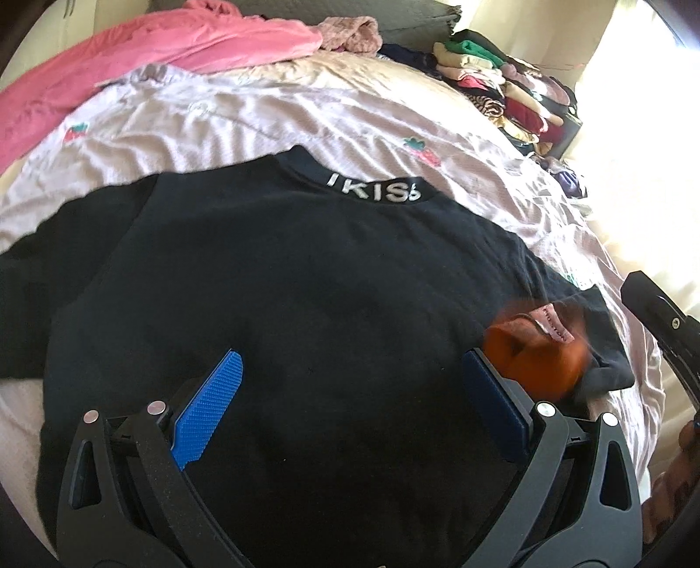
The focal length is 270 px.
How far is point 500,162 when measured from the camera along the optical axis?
1.494 ft

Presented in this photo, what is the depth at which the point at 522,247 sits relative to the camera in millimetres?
258

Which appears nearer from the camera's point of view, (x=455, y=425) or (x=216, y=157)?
(x=455, y=425)

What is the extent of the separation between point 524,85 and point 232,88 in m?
1.707

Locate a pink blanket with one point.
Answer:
(153, 48)

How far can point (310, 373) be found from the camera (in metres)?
0.132

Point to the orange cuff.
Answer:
(538, 350)

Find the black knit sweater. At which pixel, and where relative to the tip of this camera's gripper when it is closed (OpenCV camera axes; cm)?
(285, 306), offset (-3.6, -1.9, 1.9)

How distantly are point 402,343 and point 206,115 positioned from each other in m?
0.328

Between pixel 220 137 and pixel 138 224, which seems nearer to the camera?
pixel 138 224

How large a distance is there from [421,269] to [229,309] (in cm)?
13.4

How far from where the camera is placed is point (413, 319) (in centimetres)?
16.7

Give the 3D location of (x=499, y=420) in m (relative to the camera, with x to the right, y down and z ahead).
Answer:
(0.050, 0.048, 0.071)

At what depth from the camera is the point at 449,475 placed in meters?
0.110

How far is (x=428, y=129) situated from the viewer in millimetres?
405

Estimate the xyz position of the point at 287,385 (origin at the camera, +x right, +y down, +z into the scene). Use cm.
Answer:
(-3.1, 5.4, 12.5)

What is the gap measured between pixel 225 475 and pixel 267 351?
2.72 inches

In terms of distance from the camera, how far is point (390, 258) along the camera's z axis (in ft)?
0.635

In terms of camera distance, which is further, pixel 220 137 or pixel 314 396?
pixel 220 137

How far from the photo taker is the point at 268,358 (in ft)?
0.427
